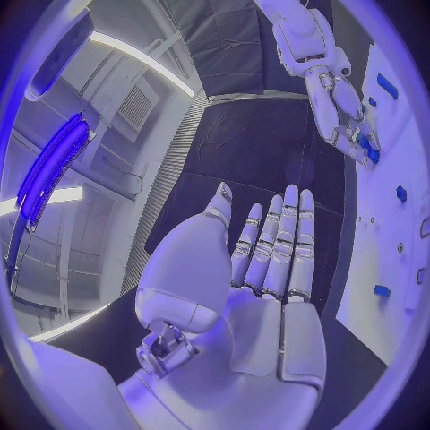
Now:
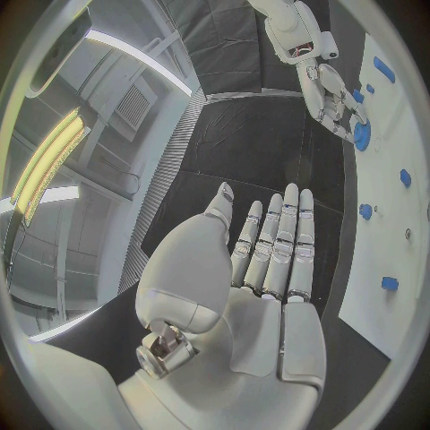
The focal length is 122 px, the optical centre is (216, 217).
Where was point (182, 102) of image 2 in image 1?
[184, 103]
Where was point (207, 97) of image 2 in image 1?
[209, 98]
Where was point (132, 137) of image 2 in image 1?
[134, 138]
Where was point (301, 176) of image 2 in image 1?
[303, 178]
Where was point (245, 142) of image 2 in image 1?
[248, 145]
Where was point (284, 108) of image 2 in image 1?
[286, 110]
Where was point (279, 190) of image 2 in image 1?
[280, 192]
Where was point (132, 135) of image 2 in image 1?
[134, 136]
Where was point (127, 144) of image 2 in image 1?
[130, 145]
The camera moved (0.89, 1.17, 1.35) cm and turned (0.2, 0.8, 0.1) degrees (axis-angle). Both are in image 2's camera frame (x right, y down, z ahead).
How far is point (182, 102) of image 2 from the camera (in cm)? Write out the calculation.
Match in image 1: (184, 103)
Lens distortion: too large to triangulate
Depth ≈ 148.9 cm
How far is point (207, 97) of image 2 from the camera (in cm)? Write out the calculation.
Match in image 1: (209, 98)
Lens distortion: small
Corrected for the turn = (209, 98) rotated by (-0.2, -0.8, -0.1) degrees = (207, 99)
Shift in y = 99 - 97 = 2 px, too small to triangulate
Depth ≈ 123.0 cm
